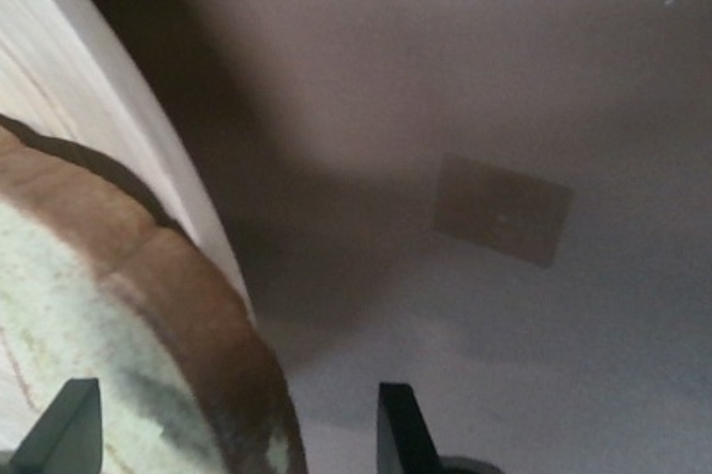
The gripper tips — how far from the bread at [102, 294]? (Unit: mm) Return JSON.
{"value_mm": 45}
